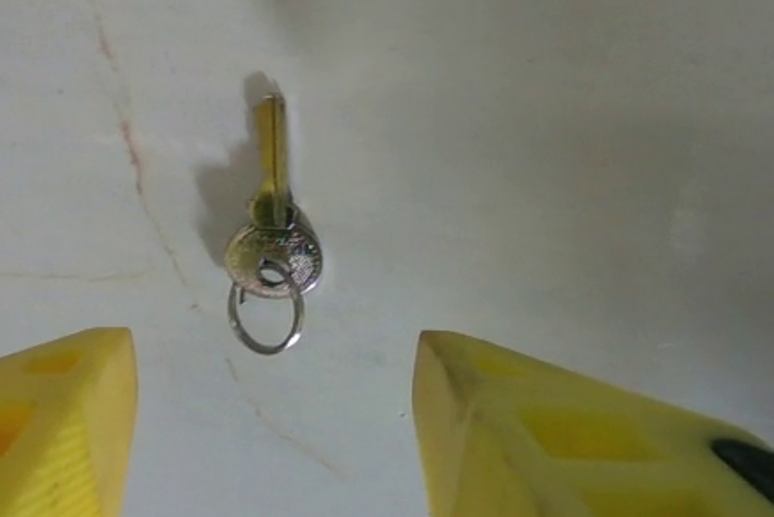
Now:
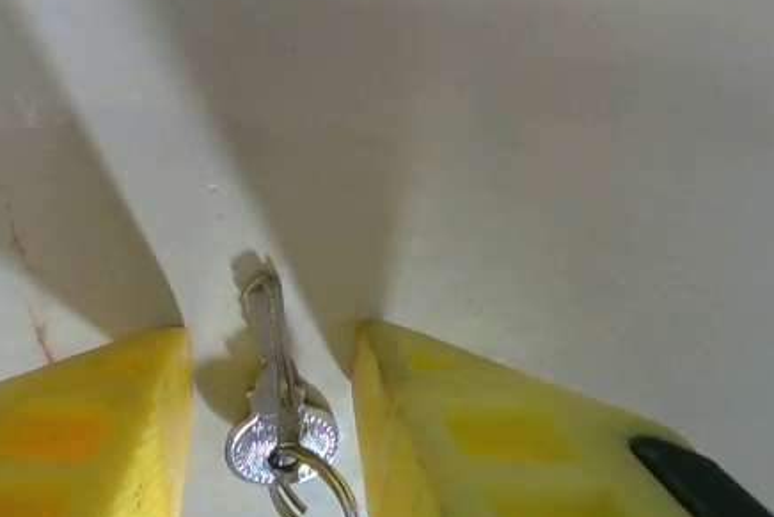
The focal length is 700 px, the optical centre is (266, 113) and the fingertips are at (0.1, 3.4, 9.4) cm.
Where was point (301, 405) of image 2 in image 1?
[291, 223]
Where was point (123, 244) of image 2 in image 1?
[175, 48]
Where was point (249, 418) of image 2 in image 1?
[247, 226]
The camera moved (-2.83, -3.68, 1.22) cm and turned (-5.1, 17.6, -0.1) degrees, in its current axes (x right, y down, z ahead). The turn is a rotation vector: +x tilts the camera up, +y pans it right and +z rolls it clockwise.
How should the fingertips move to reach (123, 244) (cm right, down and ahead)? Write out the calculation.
Match in image 1: (175, 48)
Lens distortion: small
Corrected for the turn = (175, 48) rotated by (5.1, -17.6, 0.1) degrees = (-63, -26)
Shift in y = -26 - 244 = -270 px
Pixels from centre = -26 - 113 = -139 px
Depth = (focal length * move down - pixels from centre * move ahead) / shift = (700 * (-3.68) - (-139) * 1.22) / (-270) = (-2576 - (-169.58)) / (-270) = -2406.42 / (-270) = 8.9 cm
Right of the camera = (x - centre x) * depth / focal length = (123 - 266) * 8.9 / 700 = -1.8 cm
Down from the camera = (y - centre y) * depth / focal length = (244 - 113) * 8.9 / 700 = 1.7 cm
From the fingertips = (right, down, depth) - fingertips = (-1.8, 1.7, 8.9) - (0.1, 3.4, 9.4) = (-1.9, -1.7, -0.5) cm
Between the fingers? maybe
